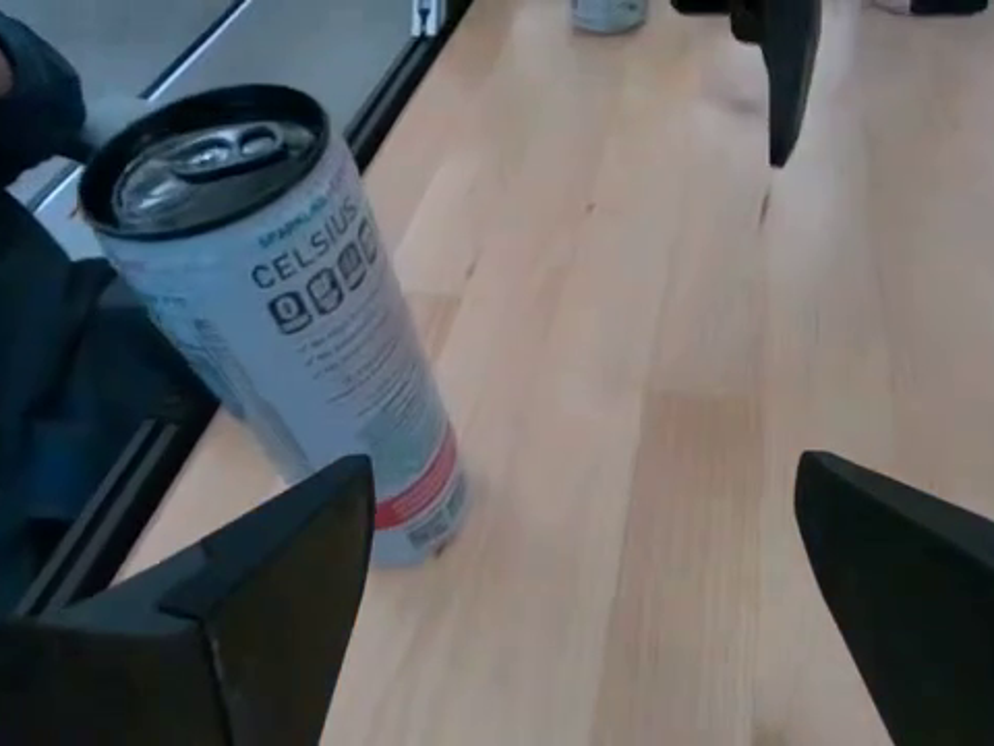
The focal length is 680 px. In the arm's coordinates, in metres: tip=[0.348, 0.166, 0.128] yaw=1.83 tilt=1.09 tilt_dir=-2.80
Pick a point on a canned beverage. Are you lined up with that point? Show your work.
Canned beverage: pixel (226, 210)
Where the gripper would land if lowered straight down: (617, 708)
Offset right in the picture ~ -0.065 m
Offset up in the picture ~ 0.051 m
Picture right, in the arm's axes = (cos(yaw), sin(yaw)) = (cos(1.83), sin(1.83)) = (-0.256, 0.967)
Picture up, in the arm's axes = (-sin(yaw), cos(yaw)) = (-0.967, -0.256)
Move = offset right * picture right + offset up * picture up = -0.065 * (-0.256, 0.967) + 0.051 * (-0.967, -0.256) = (-0.033, -0.076) m
Target = tip + move = (0.348, 0.166) + (-0.033, -0.076) = (0.315, 0.090) m
Length of the move = sqrt((-0.033)**2 + (-0.076)**2) = 0.083 m
Lined up (within 0.02 m)? 0.083 >= 0.02, so no
